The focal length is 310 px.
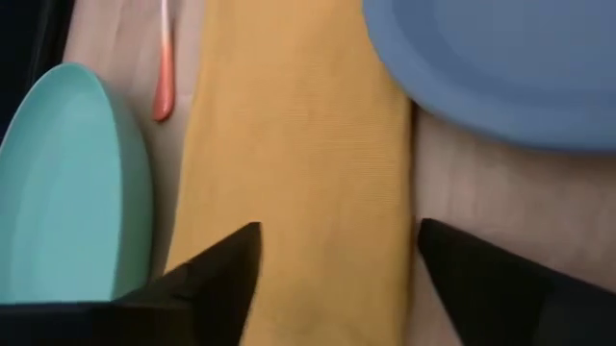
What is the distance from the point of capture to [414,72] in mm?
91

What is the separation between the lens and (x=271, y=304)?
0.127 m

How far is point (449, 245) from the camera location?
0.088 m

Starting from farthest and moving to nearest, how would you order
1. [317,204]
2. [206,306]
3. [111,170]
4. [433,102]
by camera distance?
[111,170]
[317,204]
[433,102]
[206,306]

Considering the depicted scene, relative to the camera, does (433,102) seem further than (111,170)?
No

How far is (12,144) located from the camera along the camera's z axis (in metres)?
0.274

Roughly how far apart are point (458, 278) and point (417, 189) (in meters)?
0.028

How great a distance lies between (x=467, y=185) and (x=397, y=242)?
0.028m

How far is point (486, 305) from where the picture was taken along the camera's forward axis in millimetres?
73

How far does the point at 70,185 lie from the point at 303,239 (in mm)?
216

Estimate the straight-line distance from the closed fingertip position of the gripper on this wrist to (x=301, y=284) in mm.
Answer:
28

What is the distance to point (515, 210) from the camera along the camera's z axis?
8.2 centimetres

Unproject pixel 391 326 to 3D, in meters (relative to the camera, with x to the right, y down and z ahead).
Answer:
(0.026, 0.048, 0.099)

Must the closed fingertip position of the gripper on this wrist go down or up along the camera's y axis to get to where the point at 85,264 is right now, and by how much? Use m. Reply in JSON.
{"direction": "down", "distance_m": 0.044}

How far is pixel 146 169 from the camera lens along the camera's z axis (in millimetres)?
178

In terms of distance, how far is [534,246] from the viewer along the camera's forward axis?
0.260 ft

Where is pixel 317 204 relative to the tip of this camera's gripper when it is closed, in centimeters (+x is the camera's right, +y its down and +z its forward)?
(-0.8, -0.8, 0.9)

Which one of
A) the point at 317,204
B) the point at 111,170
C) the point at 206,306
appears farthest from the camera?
the point at 111,170

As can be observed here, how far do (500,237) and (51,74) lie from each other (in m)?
0.314

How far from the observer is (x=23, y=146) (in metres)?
0.271

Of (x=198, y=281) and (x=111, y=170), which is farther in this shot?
(x=111, y=170)

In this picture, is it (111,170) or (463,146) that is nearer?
(463,146)

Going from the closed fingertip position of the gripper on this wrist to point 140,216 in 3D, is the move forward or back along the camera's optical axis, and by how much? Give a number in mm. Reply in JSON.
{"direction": "forward", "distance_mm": 57}

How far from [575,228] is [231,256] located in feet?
0.278

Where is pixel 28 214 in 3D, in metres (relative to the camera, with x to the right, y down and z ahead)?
(-0.246, 0.034, 0.269)

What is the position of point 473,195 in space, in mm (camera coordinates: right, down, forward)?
(46, 6, 88)

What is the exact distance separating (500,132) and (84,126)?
0.266 meters
